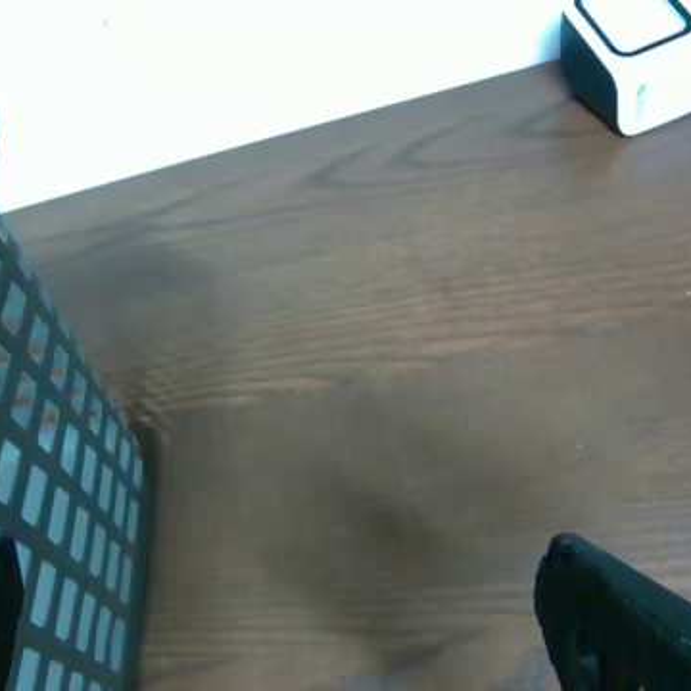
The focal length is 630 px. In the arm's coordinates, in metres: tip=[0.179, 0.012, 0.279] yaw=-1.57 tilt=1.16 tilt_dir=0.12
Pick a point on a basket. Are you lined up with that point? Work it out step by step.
Basket: pixel (54, 471)
Spot straight below the gripper: below the picture
Error right in the picture ≈ -0.149 m
Error up in the picture ≈ 0.111 m
Picture right, in the arm's axes = (cos(yaw), sin(yaw)) = (cos(-1.57), sin(-1.57)) = (0.001, -1.000)
Picture up, in the arm's axes = (-sin(yaw), cos(yaw)) = (1.000, 0.001)
Move = error right * picture right + error up * picture up = -0.149 * (0.001, -1.000) + 0.111 * (1.000, 0.001) = (0.111, 0.149) m
Target = tip + move = (0.179, 0.012) + (0.111, 0.149) = (0.290, 0.161) m
Length of the move = sqrt(0.111^2 + 0.149^2) = 0.186 m
Lined up (within 0.02 m)? 0.186 >= 0.02, so no
